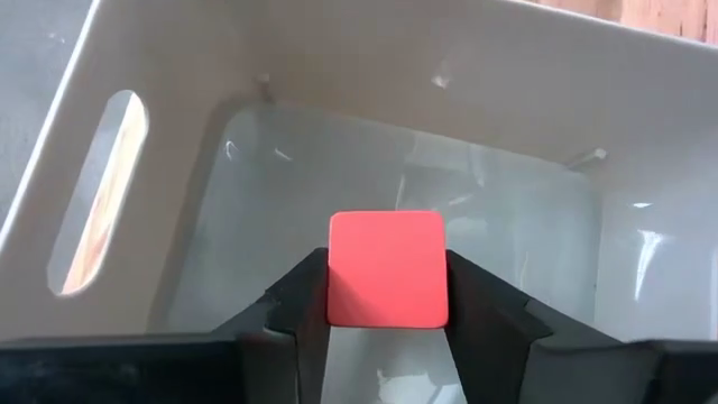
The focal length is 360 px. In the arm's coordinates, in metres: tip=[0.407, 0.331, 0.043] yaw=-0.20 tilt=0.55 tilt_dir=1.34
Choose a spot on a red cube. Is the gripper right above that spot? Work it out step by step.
Red cube: pixel (386, 269)
Where the gripper would land: (395, 268)
Offset right in the picture ≈ -0.004 m
Offset up in the picture ≈ -0.001 m
Picture right, in the arm's axes = (cos(yaw), sin(yaw)) = (cos(-0.20), sin(-0.20)) = (0.980, -0.199)
Picture up, in the arm's axes = (-sin(yaw), cos(yaw)) = (0.199, 0.980)
Move = offset right × picture right + offset up × picture up = -0.004 × (0.980, -0.199) + (-0.001) × (0.199, 0.980) = (-0.004, 0.000) m
Target = tip + move = (0.407, 0.331) + (-0.004, 0.000) = (0.403, 0.331) m
Length of the move = √((-0.004)² + 0.000²) = 0.004 m
Lined up (within 0.02 m)? 0.004 < 0.02, so yes
